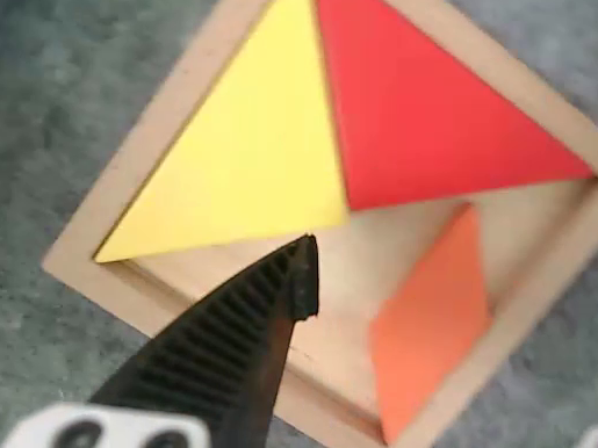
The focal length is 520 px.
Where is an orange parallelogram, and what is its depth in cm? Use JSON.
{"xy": [429, 333], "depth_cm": 16.0}
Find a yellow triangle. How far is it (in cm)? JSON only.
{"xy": [244, 146], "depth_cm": 14.4}
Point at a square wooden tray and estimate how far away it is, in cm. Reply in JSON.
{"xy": [186, 88], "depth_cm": 13.9}
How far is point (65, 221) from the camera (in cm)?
15.0
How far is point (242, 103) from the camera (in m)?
0.142
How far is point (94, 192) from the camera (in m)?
0.143
